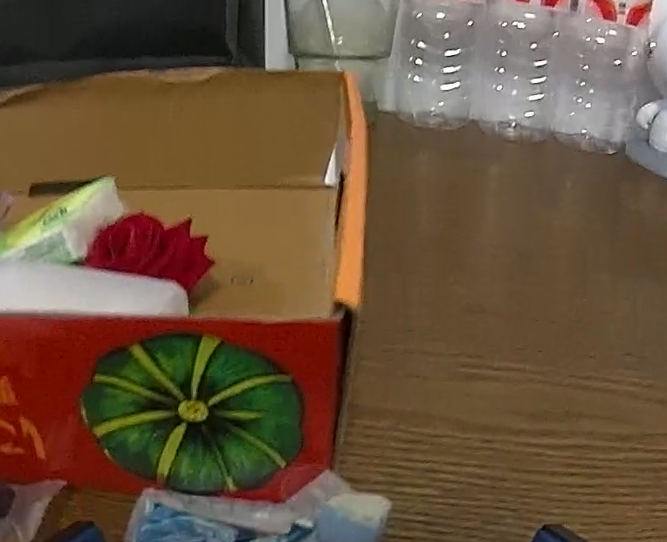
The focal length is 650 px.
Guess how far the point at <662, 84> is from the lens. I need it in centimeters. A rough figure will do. 45cm from the camera.
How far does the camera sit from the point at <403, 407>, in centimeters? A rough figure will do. Looks like 22cm.
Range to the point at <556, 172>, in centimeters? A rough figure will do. 44cm.
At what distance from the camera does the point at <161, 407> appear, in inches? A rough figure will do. 6in from the camera.
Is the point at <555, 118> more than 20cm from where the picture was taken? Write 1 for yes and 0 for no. 1
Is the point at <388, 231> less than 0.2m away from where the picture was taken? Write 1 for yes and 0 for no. 0
